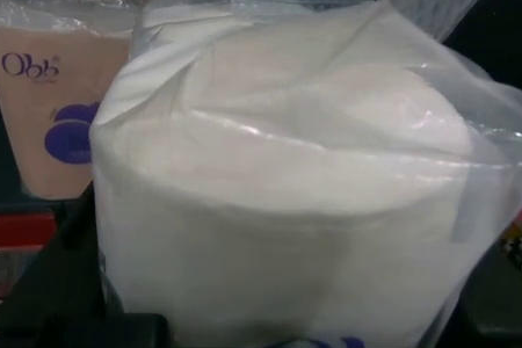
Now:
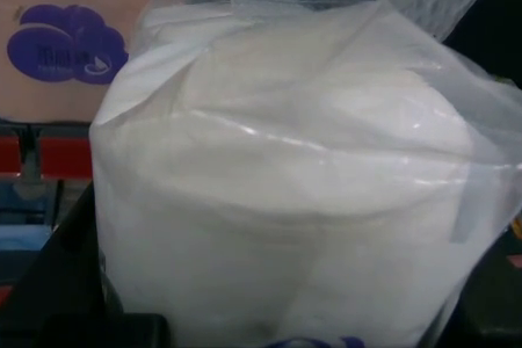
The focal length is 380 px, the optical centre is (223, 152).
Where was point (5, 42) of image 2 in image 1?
[43, 136]
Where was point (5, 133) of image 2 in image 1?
[42, 210]
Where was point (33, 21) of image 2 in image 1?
[64, 118]
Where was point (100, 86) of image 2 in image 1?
hidden
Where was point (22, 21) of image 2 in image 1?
[56, 119]
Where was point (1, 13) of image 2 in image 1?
[40, 114]
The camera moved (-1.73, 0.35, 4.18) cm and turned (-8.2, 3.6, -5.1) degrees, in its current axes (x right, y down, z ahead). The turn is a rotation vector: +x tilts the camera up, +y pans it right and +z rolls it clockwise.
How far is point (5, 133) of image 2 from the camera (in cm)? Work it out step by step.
In image 1: (42, 210)
Lens distortion: small
With the camera's turn undone = (42, 210) rotated by (8.2, -3.6, 5.1) degrees = (11, 138)
Parallax in x = 11 - 5 = 6 px, too small to triangulate
Estimated depth: about 31.2 cm
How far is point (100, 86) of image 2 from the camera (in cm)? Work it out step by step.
In image 1: hidden, so can't triangulate
Estimated depth: about 28.7 cm
